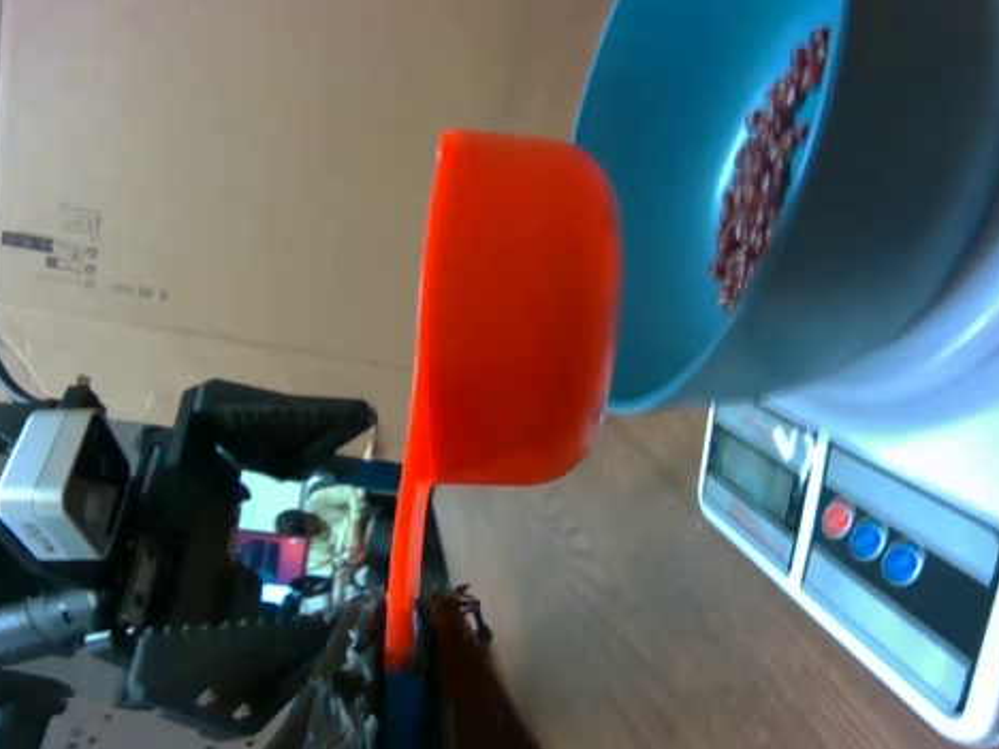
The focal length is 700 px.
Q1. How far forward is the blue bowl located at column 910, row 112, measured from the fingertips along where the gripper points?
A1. roughly 0.079 meters

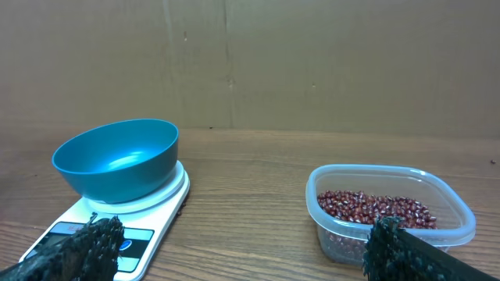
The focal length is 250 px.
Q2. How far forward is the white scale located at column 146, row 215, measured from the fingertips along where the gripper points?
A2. roughly 0.195 meters

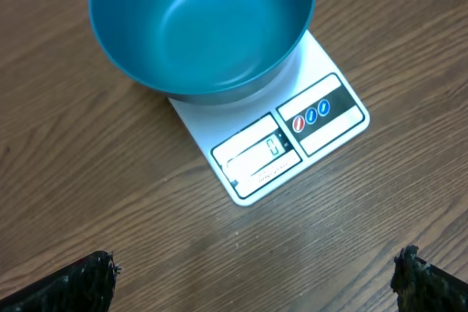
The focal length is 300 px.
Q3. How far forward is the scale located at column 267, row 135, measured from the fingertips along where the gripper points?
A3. roughly 0.189 meters

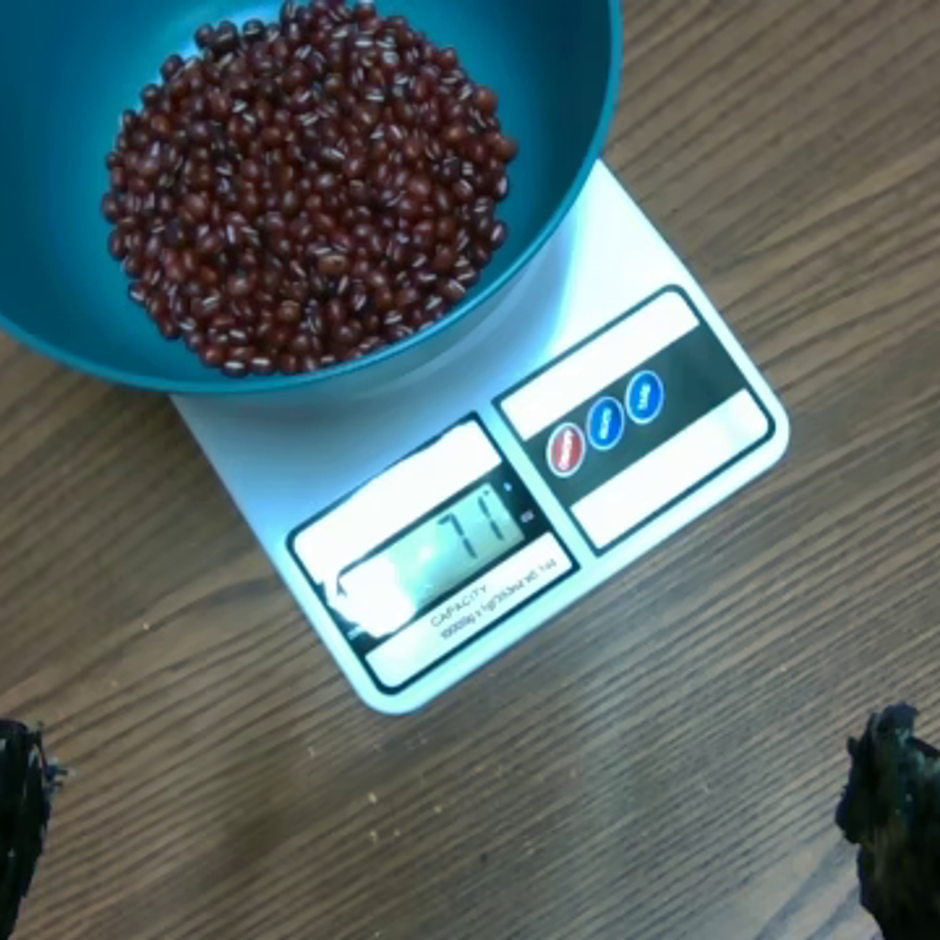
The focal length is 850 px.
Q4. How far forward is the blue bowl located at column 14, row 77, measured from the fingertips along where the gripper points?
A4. roughly 0.173 meters

